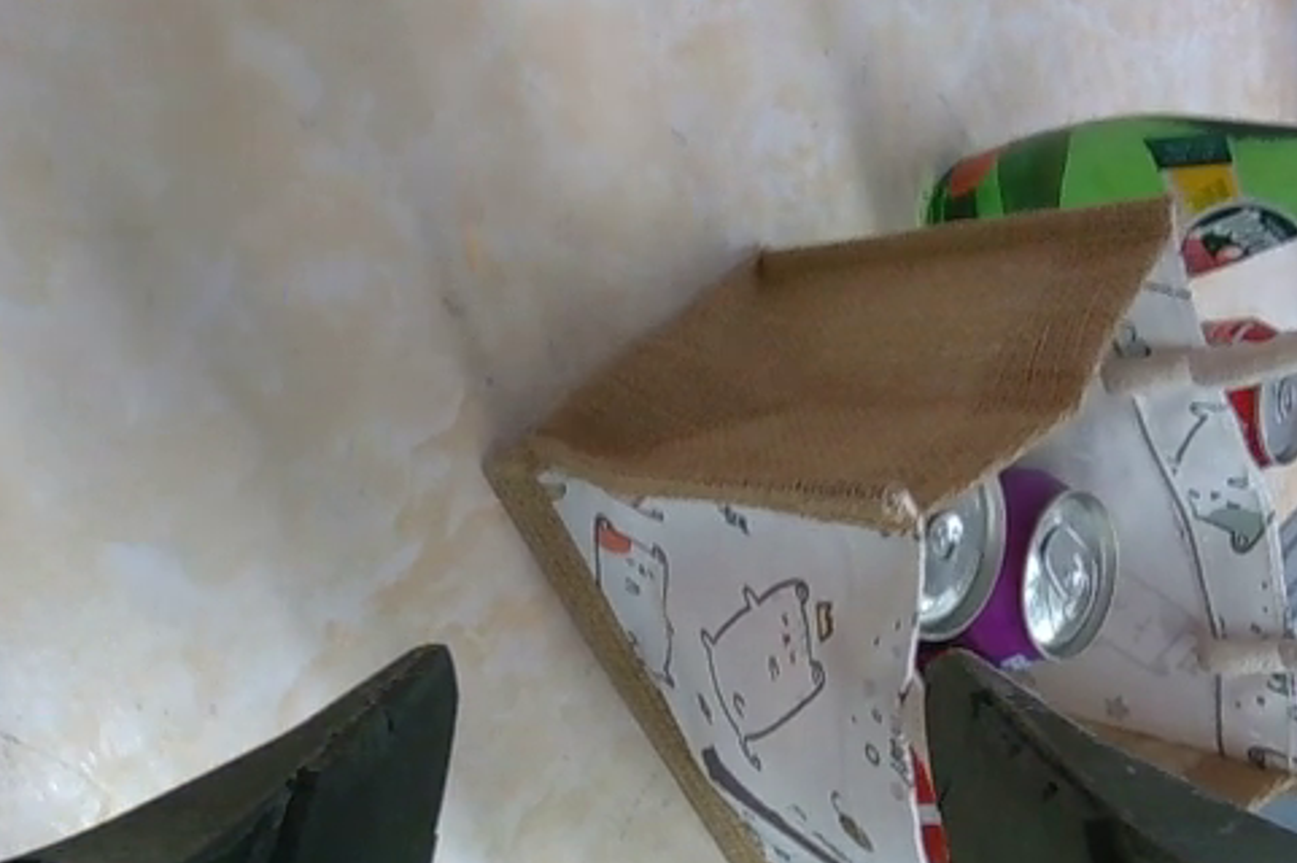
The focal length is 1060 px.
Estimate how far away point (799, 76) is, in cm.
38.9
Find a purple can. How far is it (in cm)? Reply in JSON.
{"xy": [1052, 597], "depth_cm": 31.9}
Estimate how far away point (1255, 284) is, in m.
0.64
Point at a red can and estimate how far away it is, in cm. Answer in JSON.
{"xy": [1274, 408], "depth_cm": 41.1}
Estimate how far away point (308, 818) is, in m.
0.09
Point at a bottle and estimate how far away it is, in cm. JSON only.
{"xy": [1249, 184], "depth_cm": 35.0}
